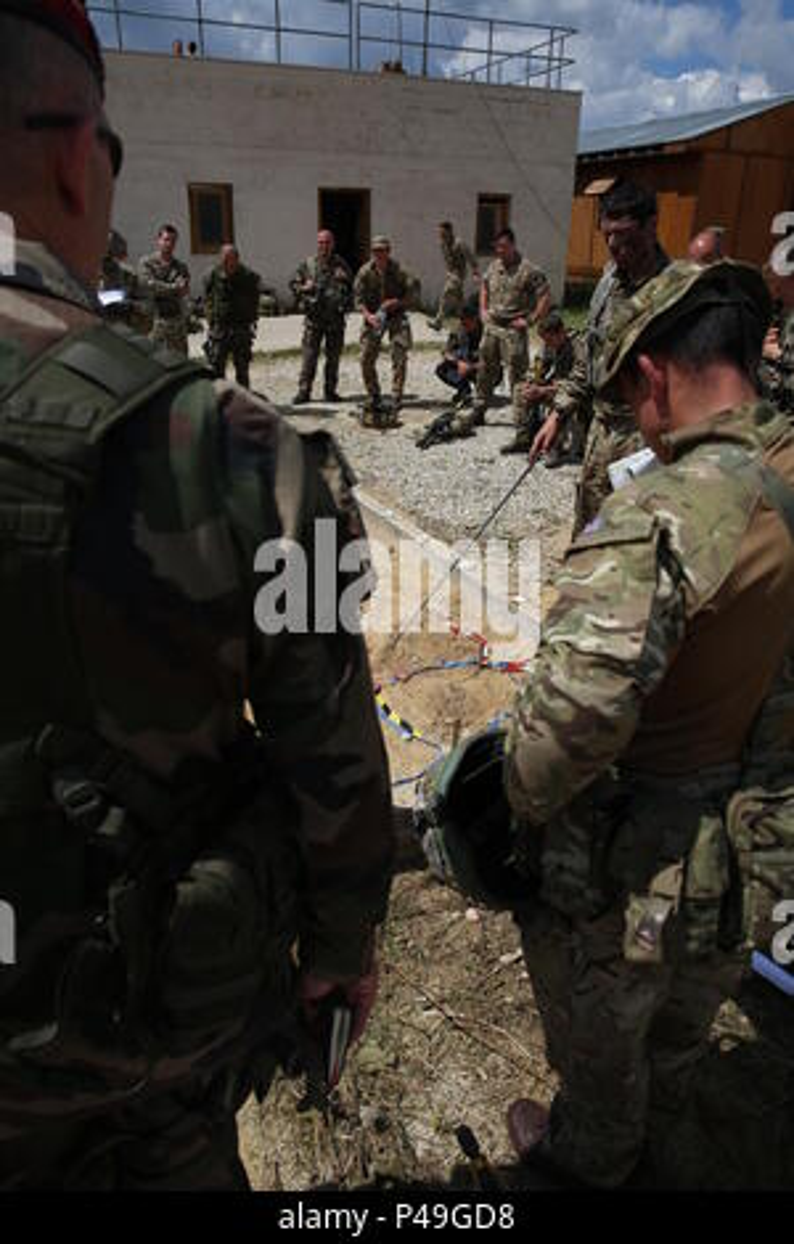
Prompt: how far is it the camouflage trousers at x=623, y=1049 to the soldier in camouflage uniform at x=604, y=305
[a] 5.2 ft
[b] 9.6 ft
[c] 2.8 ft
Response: b

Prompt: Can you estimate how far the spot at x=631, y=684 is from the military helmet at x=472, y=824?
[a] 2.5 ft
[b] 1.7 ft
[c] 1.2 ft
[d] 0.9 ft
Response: b

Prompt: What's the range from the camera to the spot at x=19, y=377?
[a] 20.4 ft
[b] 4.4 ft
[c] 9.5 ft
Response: b

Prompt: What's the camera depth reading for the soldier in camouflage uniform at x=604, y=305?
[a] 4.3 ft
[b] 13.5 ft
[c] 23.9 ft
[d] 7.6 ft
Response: b

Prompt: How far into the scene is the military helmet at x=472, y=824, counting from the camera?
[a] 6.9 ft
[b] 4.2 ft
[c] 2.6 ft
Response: a

